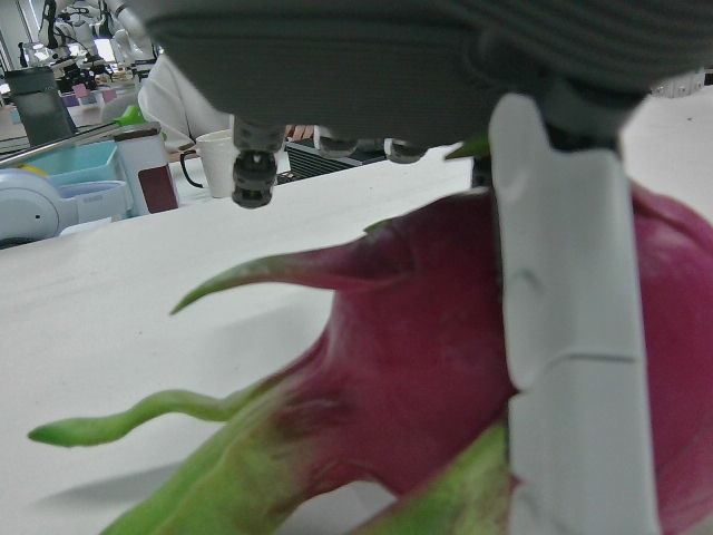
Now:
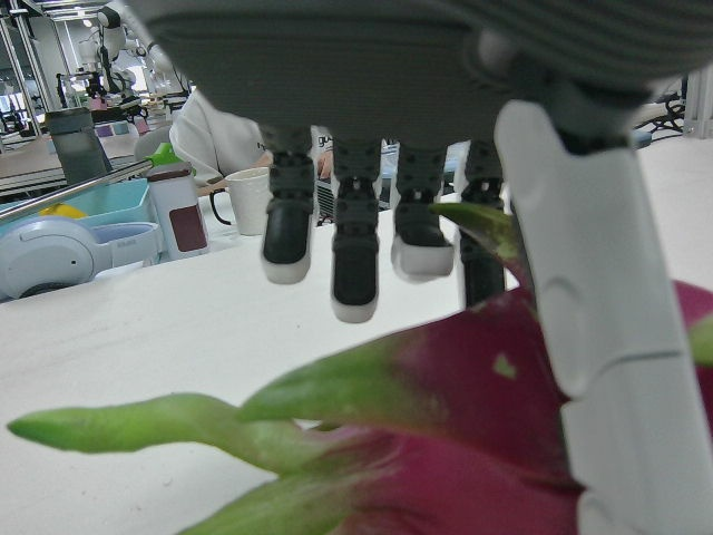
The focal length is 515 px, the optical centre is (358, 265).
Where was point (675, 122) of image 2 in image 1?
hidden
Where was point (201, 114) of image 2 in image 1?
[170, 78]
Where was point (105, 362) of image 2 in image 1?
[71, 308]
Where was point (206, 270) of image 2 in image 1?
[175, 223]
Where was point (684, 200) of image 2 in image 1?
[649, 152]
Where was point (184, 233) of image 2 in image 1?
[154, 194]
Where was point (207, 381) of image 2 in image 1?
[175, 322]
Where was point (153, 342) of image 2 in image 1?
[120, 289]
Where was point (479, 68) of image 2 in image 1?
on the gripper
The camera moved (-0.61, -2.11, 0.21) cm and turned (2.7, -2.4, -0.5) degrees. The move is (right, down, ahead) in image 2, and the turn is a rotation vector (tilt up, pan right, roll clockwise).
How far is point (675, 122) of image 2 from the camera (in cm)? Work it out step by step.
In image 1: hidden, so can't triangulate
Depth ≈ 77.5 cm
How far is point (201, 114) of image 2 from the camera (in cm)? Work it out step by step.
In image 1: (170, 78)
Lens distortion: small
With the camera's turn undone = (170, 78) rotated by (-2.7, 2.4, 0.5) degrees = (198, 106)
Parallax in y = 106 - 114 = -8 px, too small to triangulate
Depth ≈ 121.0 cm
